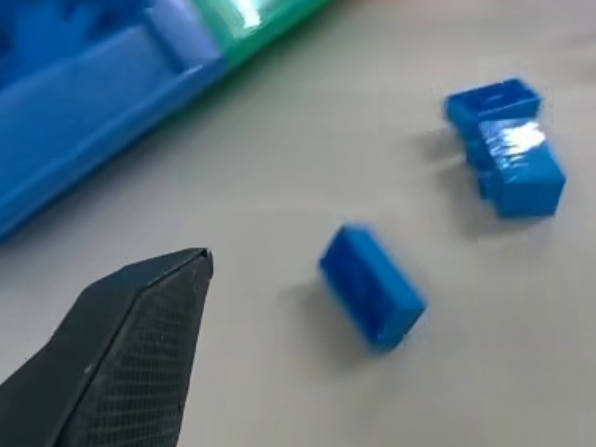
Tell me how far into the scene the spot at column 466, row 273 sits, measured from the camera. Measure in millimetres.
165 millimetres
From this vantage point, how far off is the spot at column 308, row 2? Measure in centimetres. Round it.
24 centimetres
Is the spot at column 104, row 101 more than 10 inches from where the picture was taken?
no
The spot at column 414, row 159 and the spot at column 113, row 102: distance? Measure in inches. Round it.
4 inches
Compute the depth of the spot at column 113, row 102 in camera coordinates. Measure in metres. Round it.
0.19 metres
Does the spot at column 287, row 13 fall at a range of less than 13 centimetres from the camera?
no
